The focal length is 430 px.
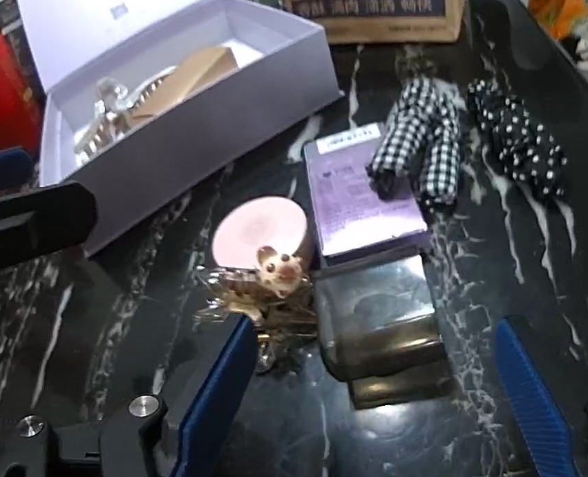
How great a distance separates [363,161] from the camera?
22.8 cm

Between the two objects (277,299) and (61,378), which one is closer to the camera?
(277,299)

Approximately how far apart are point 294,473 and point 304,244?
104 mm

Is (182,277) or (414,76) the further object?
(414,76)

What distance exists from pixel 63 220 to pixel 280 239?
0.110 m

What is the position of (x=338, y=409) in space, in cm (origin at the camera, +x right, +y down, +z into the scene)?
(1.6, 7.0, 16.4)

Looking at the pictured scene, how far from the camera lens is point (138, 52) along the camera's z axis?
407 mm

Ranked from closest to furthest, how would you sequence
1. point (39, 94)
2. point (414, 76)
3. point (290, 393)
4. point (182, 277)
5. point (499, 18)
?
point (290, 393) → point (182, 277) → point (414, 76) → point (499, 18) → point (39, 94)

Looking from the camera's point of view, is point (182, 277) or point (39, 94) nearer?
point (182, 277)

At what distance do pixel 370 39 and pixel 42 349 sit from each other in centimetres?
35.6

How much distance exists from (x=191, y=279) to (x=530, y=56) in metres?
0.302

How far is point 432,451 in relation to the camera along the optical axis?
140 millimetres

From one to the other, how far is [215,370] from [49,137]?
313mm

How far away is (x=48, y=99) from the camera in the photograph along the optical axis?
1.221 feet

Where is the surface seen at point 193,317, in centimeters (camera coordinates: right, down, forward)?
(-5.4, 4.1, 21.6)

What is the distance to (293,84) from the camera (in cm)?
28.2

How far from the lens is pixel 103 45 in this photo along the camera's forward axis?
39.3cm

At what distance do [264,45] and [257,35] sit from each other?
0.63 inches

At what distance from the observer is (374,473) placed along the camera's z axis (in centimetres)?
14.2

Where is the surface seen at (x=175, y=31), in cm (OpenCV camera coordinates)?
(-13.8, -21.9, 41.3)

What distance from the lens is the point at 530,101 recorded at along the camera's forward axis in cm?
24.5

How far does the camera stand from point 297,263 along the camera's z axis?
0.180 metres

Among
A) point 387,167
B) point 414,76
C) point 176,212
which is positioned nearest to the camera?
point 387,167
